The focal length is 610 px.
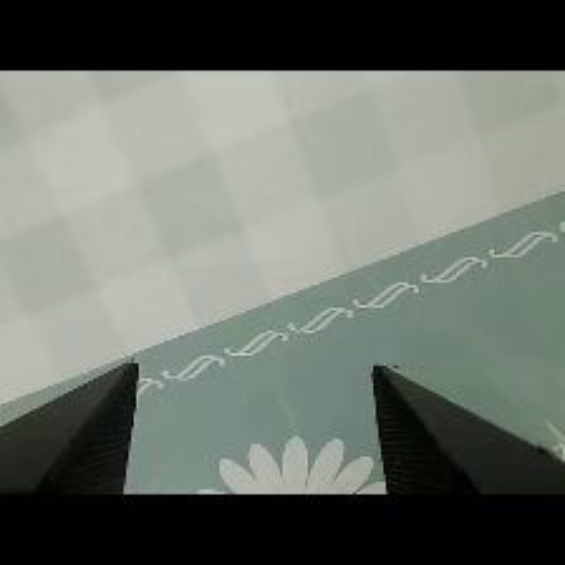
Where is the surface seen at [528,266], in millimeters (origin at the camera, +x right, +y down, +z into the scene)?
(130, -13, 298)

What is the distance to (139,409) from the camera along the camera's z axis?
31.9cm

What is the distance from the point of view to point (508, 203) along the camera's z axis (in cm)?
28.9

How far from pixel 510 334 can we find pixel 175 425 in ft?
0.590

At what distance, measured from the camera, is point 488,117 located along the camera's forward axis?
0.279 meters

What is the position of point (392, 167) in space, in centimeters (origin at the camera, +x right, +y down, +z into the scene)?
(6.1, -5.9, 28.5)

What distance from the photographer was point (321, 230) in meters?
0.294

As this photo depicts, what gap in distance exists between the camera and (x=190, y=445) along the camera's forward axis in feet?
1.063

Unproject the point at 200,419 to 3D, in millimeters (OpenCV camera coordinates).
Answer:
(-33, 68, 320)

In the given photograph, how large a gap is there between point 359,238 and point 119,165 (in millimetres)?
120

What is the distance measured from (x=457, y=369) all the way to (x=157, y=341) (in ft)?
0.509

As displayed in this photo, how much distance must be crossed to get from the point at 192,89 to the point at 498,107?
0.140m

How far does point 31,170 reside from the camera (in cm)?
28.6

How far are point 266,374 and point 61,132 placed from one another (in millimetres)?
154

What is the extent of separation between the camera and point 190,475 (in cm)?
32.9

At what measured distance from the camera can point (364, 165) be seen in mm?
285

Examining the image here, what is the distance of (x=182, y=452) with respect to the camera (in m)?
0.325

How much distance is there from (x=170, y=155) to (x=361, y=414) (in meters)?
0.165
